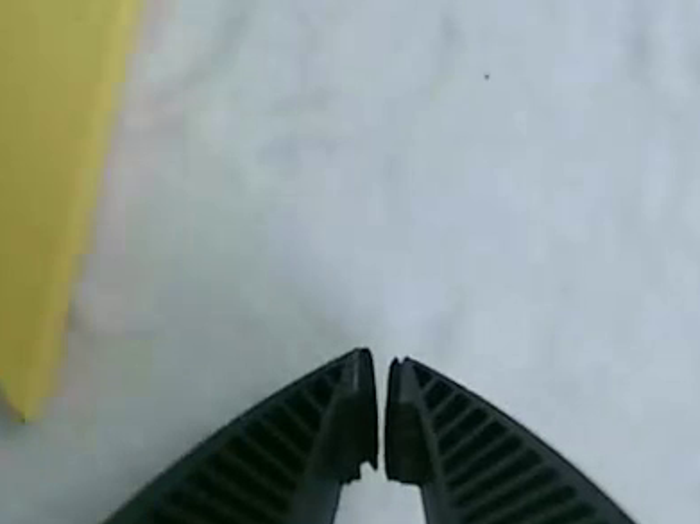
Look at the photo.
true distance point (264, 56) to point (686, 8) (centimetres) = 8
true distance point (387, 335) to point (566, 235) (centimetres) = 4
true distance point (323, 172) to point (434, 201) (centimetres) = 2
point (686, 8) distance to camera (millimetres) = 148
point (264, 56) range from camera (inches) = 6
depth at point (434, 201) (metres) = 0.14
